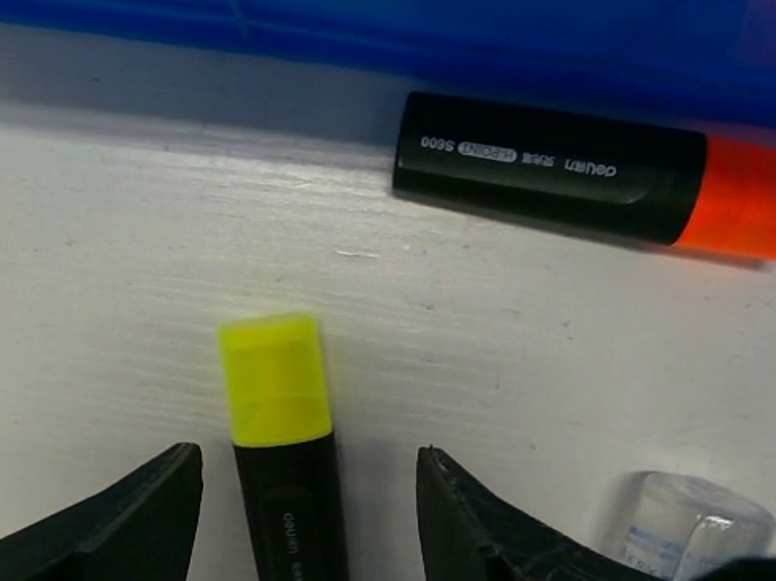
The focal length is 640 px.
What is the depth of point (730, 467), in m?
0.182
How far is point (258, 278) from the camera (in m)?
0.172
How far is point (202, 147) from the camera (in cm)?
16.5
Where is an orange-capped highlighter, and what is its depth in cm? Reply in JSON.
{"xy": [615, 175], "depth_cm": 15.2}
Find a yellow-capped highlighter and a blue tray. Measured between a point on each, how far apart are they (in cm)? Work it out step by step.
Yellow-capped highlighter: at (284, 480), depth ≈ 16.8 cm
Blue tray: at (470, 33), depth ≈ 12.4 cm
Offset across the image ≈ 10.3 cm
Depth offset = 16.8 - 12.4 = 4.4 cm
Total distance = √(offset across the image² + depth offset²) = √(10.3² + 4.4²) = 11.2 cm
